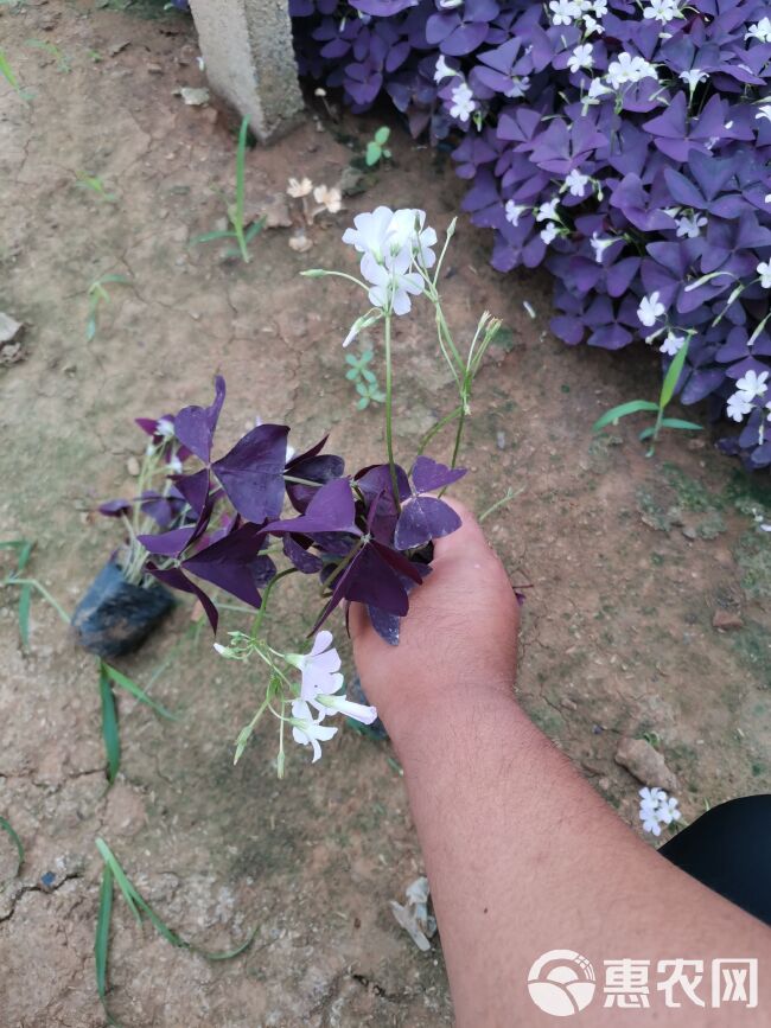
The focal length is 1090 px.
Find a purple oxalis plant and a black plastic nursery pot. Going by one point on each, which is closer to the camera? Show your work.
Purple oxalis plant: at (305, 502), depth ≈ 55.9 cm
Black plastic nursery pot: at (119, 613), depth ≈ 81.7 cm
Depths: 55.9 < 81.7
Closer: purple oxalis plant
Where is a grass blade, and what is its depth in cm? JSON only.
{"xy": [151, 913], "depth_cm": 74.5}
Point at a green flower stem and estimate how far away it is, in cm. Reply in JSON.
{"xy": [388, 409], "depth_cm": 51.6}
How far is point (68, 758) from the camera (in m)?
0.804
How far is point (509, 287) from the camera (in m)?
0.990
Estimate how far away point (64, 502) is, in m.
0.903
